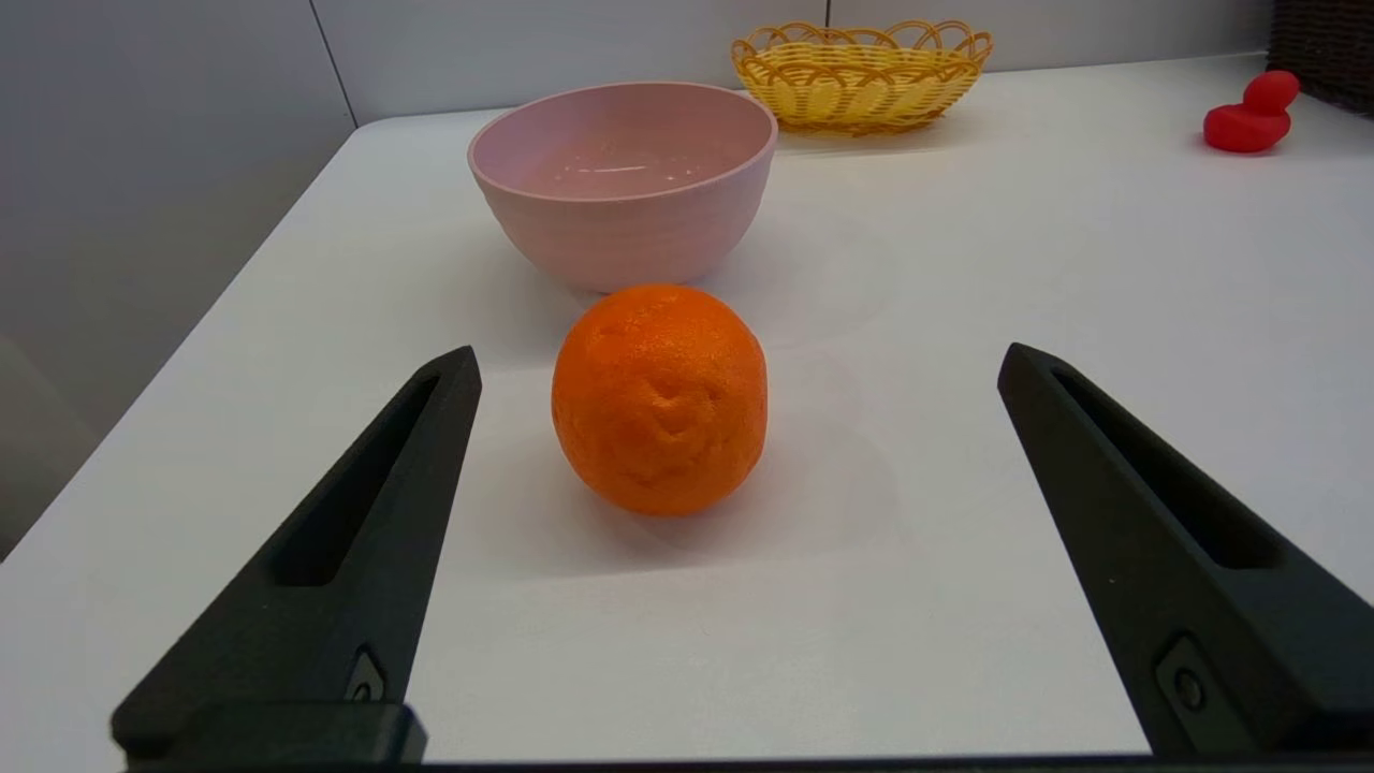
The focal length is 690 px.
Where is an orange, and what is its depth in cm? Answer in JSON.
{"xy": [659, 398], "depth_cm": 20.8}
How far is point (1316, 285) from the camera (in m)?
0.335
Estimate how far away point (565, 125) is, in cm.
39.1
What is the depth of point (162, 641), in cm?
22.6
